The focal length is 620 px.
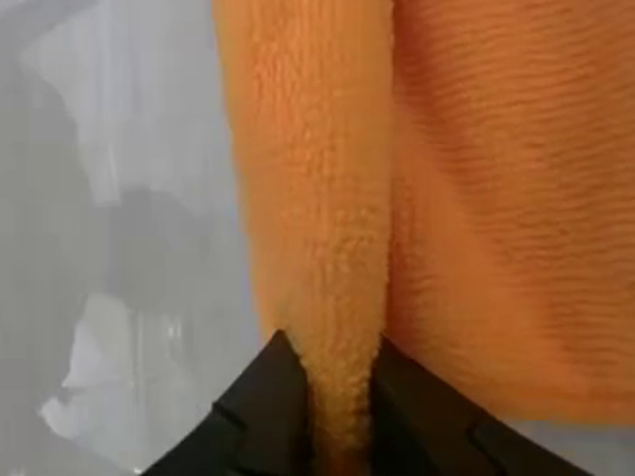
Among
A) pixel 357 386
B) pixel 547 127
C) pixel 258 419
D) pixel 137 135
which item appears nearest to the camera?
pixel 258 419

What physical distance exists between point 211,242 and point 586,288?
0.090 m

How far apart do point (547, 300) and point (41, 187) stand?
0.161 metres

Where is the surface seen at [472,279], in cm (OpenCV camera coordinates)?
(2.7, 0.7, 11.3)

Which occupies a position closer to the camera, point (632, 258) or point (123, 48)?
point (632, 258)

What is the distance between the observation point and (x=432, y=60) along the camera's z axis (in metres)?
0.118

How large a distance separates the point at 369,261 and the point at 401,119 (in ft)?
0.103

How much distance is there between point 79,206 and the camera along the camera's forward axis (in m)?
0.190

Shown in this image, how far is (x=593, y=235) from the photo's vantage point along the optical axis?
111 mm

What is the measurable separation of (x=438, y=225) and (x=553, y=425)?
0.043 meters

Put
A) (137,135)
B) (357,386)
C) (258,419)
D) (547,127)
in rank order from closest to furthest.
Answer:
(258,419) → (357,386) → (547,127) → (137,135)

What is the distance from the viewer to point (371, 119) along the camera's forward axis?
10.6cm

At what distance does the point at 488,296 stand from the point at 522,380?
1.6 cm

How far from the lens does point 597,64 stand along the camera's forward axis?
0.111 metres

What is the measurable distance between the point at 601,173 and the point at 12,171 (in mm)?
183

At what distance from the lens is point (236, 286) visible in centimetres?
15.8

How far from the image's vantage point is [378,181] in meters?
0.106

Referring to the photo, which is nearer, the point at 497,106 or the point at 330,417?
the point at 330,417

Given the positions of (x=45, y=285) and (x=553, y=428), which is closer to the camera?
(x=553, y=428)

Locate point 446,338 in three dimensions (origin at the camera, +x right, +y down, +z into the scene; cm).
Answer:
(2.2, 1.8, 11.1)

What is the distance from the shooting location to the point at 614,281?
110 mm

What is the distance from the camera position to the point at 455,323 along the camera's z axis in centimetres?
11.2

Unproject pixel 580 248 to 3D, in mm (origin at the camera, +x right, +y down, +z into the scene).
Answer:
(45, 2, 111)
